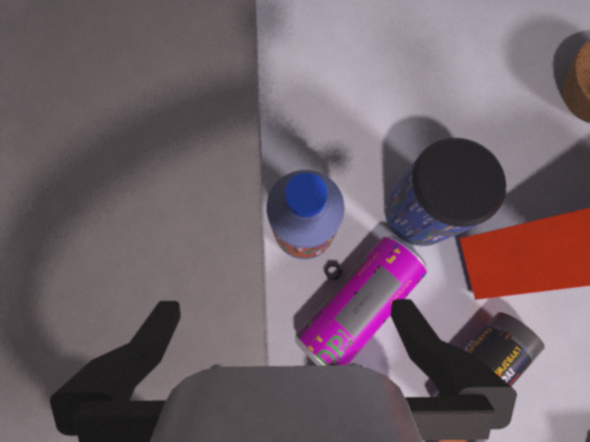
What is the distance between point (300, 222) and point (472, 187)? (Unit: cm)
14
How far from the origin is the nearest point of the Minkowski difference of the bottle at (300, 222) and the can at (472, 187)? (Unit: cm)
5
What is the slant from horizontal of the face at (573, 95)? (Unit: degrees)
72
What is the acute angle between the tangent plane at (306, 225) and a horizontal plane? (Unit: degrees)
55
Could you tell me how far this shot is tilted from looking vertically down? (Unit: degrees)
12
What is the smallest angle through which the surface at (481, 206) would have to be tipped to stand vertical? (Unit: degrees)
90
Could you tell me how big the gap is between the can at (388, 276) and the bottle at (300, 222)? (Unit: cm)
3
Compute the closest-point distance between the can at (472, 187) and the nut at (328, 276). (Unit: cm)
7
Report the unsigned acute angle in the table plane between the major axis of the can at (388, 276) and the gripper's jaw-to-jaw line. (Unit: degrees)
47
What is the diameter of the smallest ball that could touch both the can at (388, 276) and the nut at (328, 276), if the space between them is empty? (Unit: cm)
1
